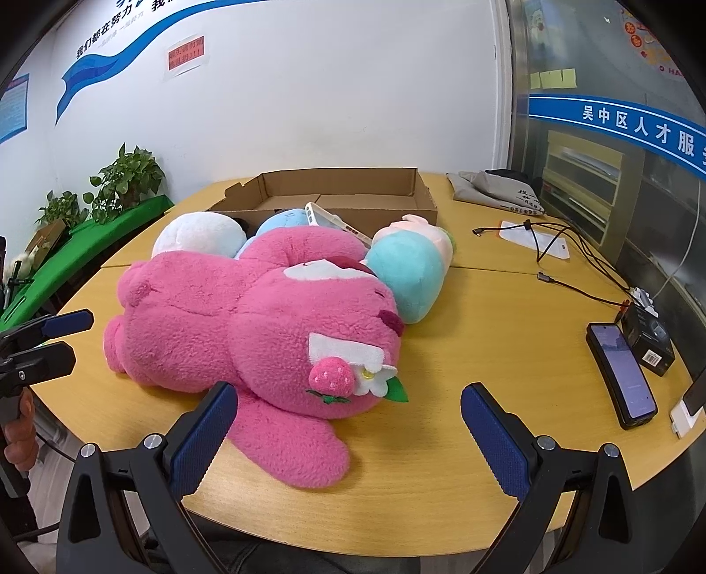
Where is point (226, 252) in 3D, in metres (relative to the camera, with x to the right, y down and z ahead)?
(-0.178, -0.076, 0.361)

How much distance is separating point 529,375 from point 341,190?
2.141ft

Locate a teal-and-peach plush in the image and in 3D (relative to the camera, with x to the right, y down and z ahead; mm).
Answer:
(407, 273), at (59, -31, 269)

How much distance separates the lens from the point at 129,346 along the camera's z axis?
0.597ft

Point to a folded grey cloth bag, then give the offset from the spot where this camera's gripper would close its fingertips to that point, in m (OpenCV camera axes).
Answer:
(494,190), offset (0.442, -0.385, 0.563)

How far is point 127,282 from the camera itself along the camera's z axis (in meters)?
0.262

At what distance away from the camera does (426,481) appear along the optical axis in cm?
17.8

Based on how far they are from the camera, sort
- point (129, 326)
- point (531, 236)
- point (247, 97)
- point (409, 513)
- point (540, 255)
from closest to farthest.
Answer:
point (409, 513), point (129, 326), point (540, 255), point (531, 236), point (247, 97)

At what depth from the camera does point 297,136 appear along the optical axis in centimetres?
97.8

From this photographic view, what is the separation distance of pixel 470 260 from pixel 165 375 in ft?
1.547

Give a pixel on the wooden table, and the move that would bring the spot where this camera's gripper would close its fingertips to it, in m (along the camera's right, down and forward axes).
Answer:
[486, 335], offset (0.167, 0.002, 0.176)

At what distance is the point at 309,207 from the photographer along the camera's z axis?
1.149ft

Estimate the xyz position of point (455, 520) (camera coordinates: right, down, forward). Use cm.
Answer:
(8.1, 16.5, 14.8)

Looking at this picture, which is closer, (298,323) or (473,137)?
(298,323)

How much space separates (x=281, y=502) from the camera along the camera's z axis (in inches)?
6.55

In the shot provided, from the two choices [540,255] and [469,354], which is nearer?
[469,354]

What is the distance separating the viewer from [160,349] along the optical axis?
0.181 meters

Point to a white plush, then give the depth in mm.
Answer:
(199, 234), 328 mm

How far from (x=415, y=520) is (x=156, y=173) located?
64.15 inches

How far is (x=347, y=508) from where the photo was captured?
0.164 meters

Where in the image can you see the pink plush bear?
(247, 335)

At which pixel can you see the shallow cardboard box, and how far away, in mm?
(344, 185), 705 mm

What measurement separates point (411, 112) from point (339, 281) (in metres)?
1.031
